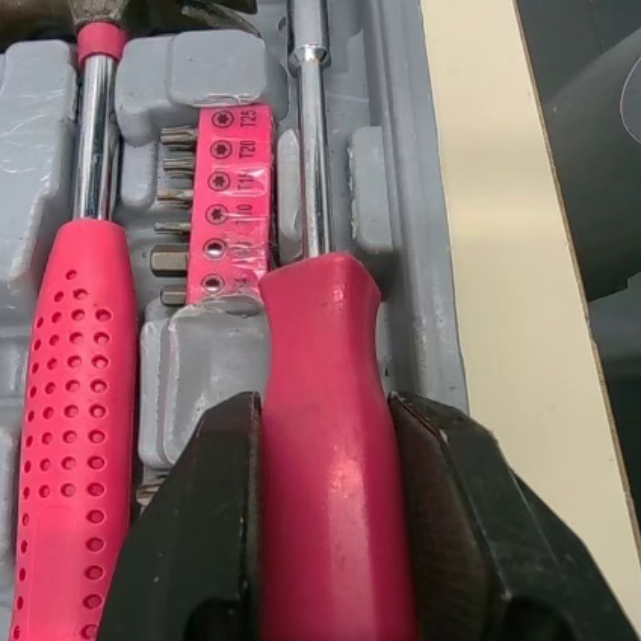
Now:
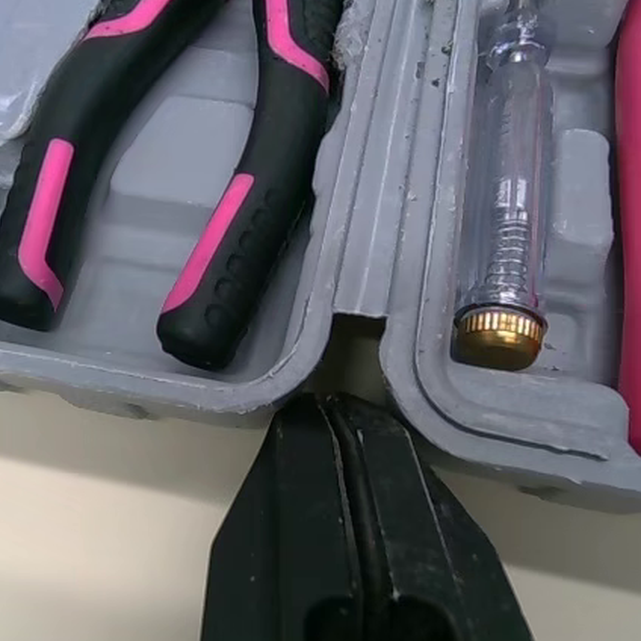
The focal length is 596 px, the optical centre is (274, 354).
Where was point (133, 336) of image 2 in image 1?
out of view
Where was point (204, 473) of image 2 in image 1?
out of view
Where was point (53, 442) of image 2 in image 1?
out of view
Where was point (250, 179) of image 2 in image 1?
out of view
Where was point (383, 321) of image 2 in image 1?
out of view
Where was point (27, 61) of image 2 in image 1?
out of view
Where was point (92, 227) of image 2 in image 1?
out of view
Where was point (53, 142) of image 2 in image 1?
out of view
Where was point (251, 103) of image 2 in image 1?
out of view
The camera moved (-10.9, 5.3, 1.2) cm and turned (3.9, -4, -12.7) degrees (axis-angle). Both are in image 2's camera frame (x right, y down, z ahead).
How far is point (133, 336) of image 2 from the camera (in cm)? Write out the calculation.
Same point in image 1: out of view, so can't triangulate
Depth by eye ≈ 10.3 cm
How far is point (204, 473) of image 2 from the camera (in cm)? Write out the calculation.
Same point in image 1: out of view, so can't triangulate
Depth by eye ≈ 9.8 cm
